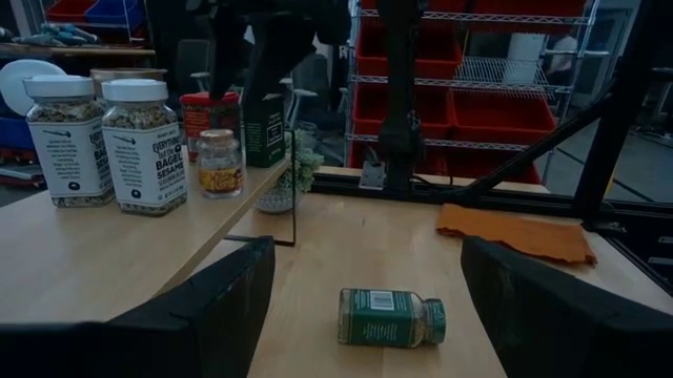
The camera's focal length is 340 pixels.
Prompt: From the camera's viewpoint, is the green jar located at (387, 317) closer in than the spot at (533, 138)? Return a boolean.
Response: True

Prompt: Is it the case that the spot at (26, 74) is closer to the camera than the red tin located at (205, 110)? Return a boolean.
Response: False

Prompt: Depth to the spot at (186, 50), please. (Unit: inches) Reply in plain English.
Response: From the viewpoint of this photo, the spot at (186, 50) is 137.4 in away.

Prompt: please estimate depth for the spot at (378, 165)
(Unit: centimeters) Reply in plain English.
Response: The spot at (378, 165) is at a depth of 83.5 cm.

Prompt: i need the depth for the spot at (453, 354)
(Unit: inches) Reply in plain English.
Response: Measured from the camera, the spot at (453, 354) is 13.6 in away.

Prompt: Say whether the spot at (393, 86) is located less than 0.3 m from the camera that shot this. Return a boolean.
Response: False

